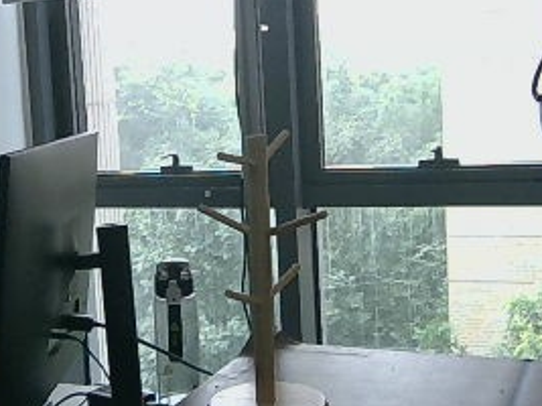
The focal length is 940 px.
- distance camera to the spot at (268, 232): 1.191 m
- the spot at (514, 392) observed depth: 1.230 m
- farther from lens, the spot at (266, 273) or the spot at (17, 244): the spot at (266, 273)
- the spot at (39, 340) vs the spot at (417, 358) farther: the spot at (417, 358)
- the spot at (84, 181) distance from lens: 1.288 m
